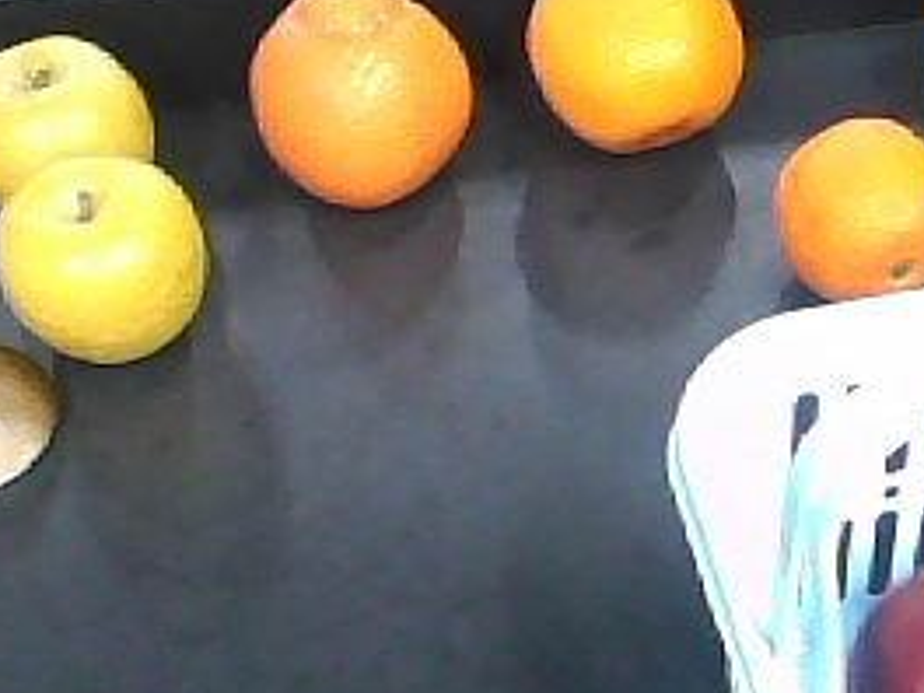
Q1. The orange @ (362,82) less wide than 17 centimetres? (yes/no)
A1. yes

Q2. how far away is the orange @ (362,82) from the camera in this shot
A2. 28.1 inches

